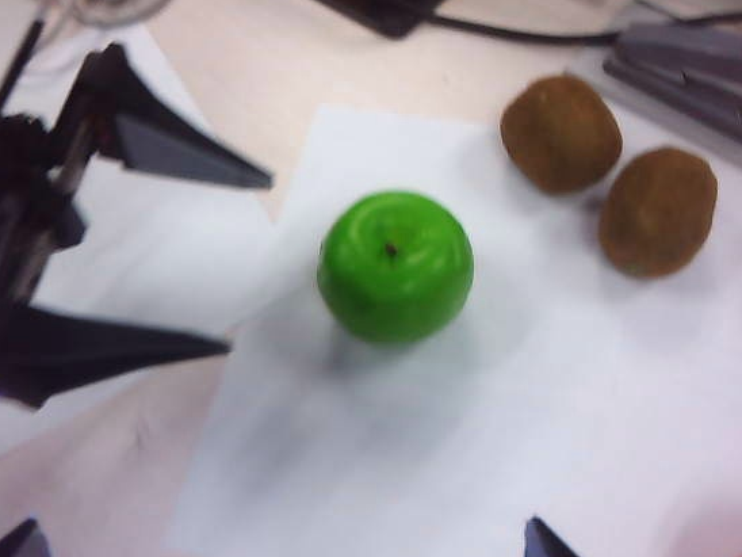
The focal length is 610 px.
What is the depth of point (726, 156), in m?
0.377
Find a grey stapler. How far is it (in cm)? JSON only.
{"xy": [707, 71], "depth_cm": 36.8}
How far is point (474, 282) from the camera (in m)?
0.359
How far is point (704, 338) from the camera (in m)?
0.331
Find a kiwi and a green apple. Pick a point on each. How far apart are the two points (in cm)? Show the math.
Kiwi: pixel (559, 130), depth ~ 34.2 cm
Green apple: pixel (397, 260), depth ~ 29.1 cm
Offset across the image ~ 12.0 cm
Depth offset = 34.2 - 29.1 = 5.1 cm
Straight-line distance = sqrt(offset across the image**2 + depth offset**2) = sqrt(12.0**2 + 5.1**2) = 13.0 cm
